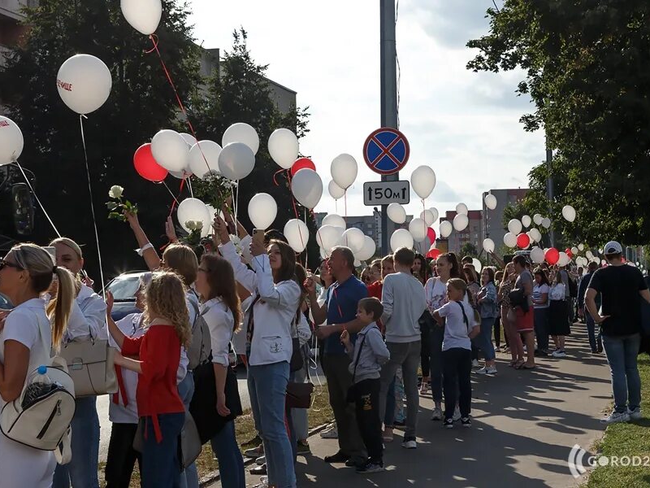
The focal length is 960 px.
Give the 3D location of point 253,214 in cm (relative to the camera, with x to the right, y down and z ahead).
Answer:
(-74, -31, 994)

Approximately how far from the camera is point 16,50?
33.7m

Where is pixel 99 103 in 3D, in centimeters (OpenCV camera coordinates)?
(-195, -121, 828)

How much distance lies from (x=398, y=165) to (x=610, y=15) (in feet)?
32.0

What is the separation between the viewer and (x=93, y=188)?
3354cm

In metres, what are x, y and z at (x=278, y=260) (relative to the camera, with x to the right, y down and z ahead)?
(-0.34, 0.12, 7.03)

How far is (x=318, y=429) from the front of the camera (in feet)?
33.9

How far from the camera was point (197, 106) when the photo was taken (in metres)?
41.7

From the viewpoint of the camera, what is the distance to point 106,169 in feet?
109

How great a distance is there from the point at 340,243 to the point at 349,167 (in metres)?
1.00

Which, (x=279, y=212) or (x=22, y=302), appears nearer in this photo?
(x=22, y=302)

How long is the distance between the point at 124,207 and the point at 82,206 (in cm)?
2712

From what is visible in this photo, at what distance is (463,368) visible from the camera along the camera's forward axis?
35.0 feet

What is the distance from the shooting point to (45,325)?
4.46 metres

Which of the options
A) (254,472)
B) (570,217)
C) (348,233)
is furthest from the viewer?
(570,217)

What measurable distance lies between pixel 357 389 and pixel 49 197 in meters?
26.9

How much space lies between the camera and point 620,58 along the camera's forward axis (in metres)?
19.8

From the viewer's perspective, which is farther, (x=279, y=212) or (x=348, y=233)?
(x=279, y=212)

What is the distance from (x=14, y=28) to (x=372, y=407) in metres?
44.0

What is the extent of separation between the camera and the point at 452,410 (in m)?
10.6

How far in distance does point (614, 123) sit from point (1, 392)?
18.5m

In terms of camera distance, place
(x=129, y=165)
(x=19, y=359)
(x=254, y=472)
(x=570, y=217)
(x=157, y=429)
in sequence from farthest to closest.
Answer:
1. (x=129, y=165)
2. (x=570, y=217)
3. (x=254, y=472)
4. (x=157, y=429)
5. (x=19, y=359)
